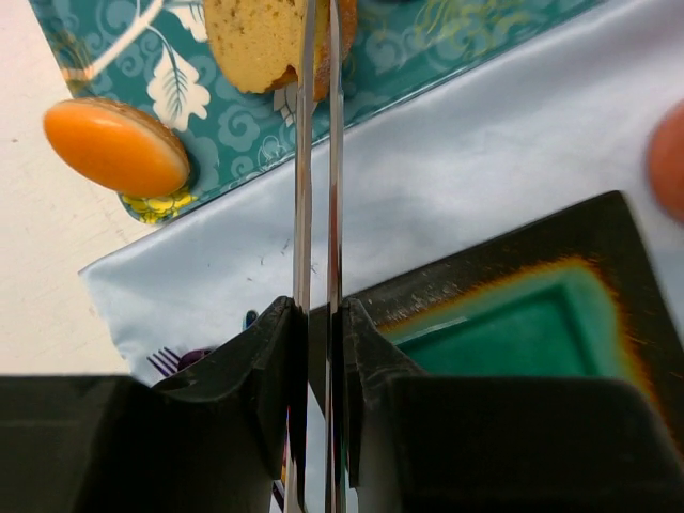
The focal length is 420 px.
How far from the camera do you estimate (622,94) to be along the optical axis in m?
0.235

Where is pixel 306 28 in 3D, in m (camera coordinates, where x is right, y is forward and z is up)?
(-0.014, 0.213, 0.119)

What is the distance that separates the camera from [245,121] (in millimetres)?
276

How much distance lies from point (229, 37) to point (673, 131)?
246 millimetres

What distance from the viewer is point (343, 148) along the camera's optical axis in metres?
0.258

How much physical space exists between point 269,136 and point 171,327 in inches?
5.95

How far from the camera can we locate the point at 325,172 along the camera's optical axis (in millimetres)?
262

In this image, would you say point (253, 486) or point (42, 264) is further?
point (42, 264)

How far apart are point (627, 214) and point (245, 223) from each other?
8.77 inches

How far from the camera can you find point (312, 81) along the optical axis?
0.722ft

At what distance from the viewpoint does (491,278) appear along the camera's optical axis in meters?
0.247

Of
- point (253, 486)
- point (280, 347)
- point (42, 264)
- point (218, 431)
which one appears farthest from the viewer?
point (42, 264)

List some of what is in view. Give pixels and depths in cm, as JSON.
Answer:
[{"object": "white table", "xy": [32, 267], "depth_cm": 31.8}, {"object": "dark square plate", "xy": [502, 321], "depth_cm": 25.4}, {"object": "teal patterned tray", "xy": [460, 42], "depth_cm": 24.9}, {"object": "pale blue cloth", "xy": [482, 160], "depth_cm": 25.2}, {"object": "orange bun", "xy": [117, 146], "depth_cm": 24.2}, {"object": "bread slice", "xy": [258, 42], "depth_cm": 23.4}]

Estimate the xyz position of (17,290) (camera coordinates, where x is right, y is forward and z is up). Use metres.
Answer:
(-0.246, 0.323, -0.023)

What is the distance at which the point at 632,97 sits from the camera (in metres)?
0.235

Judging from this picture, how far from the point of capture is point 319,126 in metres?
0.264

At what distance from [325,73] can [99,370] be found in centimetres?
27.1

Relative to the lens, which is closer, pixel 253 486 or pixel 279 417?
pixel 253 486
